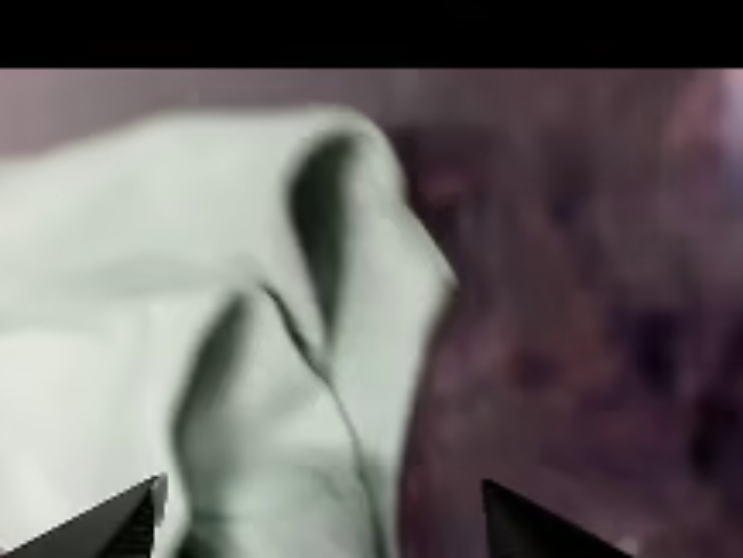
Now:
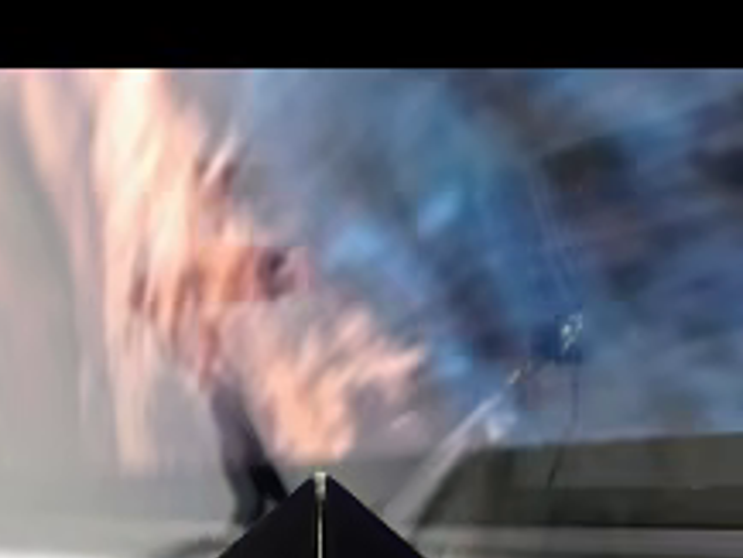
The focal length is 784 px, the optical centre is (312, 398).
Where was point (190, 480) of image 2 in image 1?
out of view
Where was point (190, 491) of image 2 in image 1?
out of view
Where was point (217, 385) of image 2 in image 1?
out of view
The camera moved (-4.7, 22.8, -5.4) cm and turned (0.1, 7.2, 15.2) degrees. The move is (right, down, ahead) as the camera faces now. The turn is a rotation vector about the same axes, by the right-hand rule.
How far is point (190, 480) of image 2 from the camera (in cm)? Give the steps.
In image 1: out of view, so can't triangulate
Depth ≈ 50.0 cm
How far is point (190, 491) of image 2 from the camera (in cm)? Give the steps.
In image 1: out of view, so can't triangulate
Depth ≈ 50.4 cm
